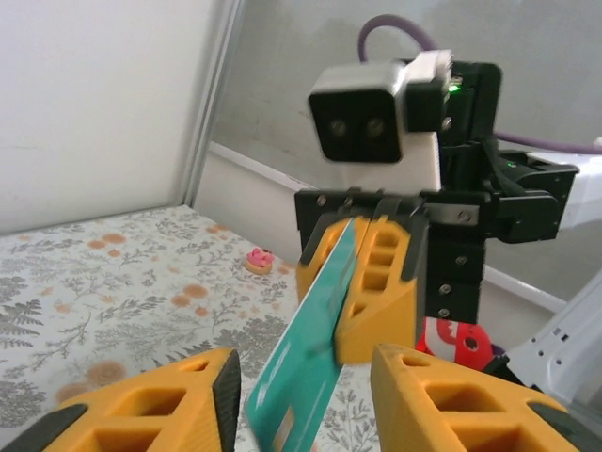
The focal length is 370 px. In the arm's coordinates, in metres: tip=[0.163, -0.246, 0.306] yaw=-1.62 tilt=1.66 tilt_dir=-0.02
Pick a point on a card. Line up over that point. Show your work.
Card: at (306, 363)
Spot straight below the gripper: (290, 400)
Gap right in the image ≈ 0.004 m
Gap up in the image ≈ 0.016 m
Image right, in the arm's axes = (cos(yaw), sin(yaw)) = (cos(-1.62), sin(-1.62)) = (-0.049, -0.999)
Image up, in the arm's axes = (-sin(yaw), cos(yaw)) = (0.999, -0.049)
Move = gap right * image right + gap up * image up = 0.004 * (-0.049, -0.999) + 0.016 * (0.999, -0.049) = (0.016, -0.005) m
Target = tip + move = (0.163, -0.246) + (0.016, -0.005) = (0.179, -0.251) m
Length of the move = sqrt(0.016^2 + (-0.005)^2) = 0.017 m
Lined up already (within 0.02 m)? 0.017 < 0.02, so yes
